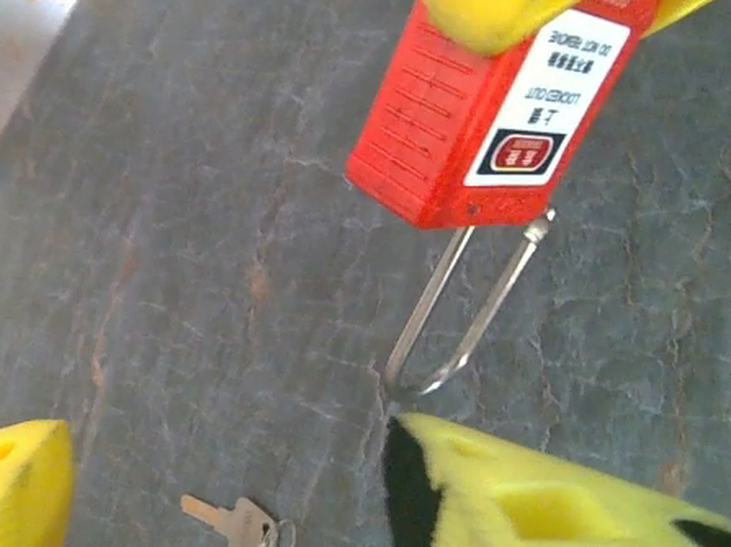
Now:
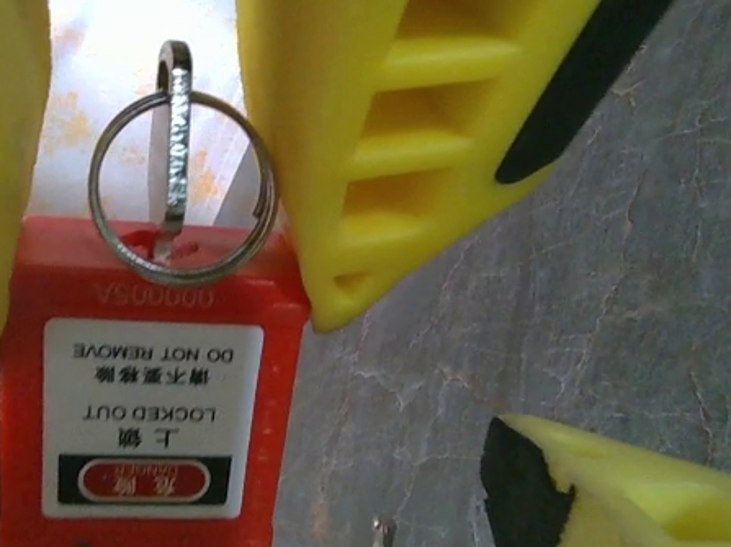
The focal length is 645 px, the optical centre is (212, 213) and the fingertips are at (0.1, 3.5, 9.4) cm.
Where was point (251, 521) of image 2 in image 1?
[552, 186]
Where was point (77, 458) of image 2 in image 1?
[504, 132]
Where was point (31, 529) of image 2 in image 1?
[451, 196]
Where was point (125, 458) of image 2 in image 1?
[524, 133]
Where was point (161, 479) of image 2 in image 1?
[530, 152]
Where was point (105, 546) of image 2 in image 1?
[482, 208]
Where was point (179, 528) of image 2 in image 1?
[519, 192]
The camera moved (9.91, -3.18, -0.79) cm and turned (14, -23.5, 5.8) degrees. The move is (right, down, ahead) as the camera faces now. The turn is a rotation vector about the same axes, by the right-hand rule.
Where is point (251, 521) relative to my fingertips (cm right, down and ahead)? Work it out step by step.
Same point in image 1: (552, 186)
Lens distortion: small
Without the rotation = (552, 186) rotated by (-14, 23.5, -5.8) degrees = (1030, 303)
Shift in x = 1030 − 251 = 779 px
Pixels from centre = 1030 − 212 = 818 px
Depth = (focal length × move right − pixels from centre × move ahead) / shift = (645 × 9.91 − 818 × (-0.79)) / 779 = (6391.95 − (-646.22)) / 779 = 7038.17 / 779 = 9.0 cm
Right of the camera = (x − centre x) × depth / focal length = (251 − 212) × 9.0 / 645 = 0.5 cm
Down from the camera = (y − centre y) × depth / focal length = (521 − 213) × 9.0 / 645 = 4.3 cm
From the fingertips = (right, down, depth) − fingertips = (0.5, 4.3, 9.0) − (0.1, 3.5, 9.4) = (0.4, 0.8, -0.4) cm
Between the fingers? yes
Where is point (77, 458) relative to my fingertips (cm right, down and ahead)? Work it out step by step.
Same point in image 1: (504, 132)
Lens distortion: small
Without the rotation = (504, 132) rotated by (-14, 23.5, -5.8) degrees = (914, 236)
Shift in x = 914 − 77 = 837 px
Pixels from centre = 914 − 212 = 702 px
Depth = (focal length × move right − pixels from centre × move ahead) / shift = (645 × 9.91 − 702 × (-0.79)) / 837 = (6391.95 − (-554.58)) / 837 = 6946.53 / 837 = 8.3 cm
Right of the camera = (x − centre x) × depth / focal length = (77 − 212) × 8.3 / 645 = -1.7 cm
Down from the camera = (y − centre y) × depth / focal length = (458 − 213) × 8.3 / 645 = 3.2 cm
From the fingertips = (right, down, depth) − fingertips = (-1.7, 3.2, 8.3) − (0.1, 3.5, 9.4) = (-1.8, -0.3, -1.1) cm
Between the fingers? yes
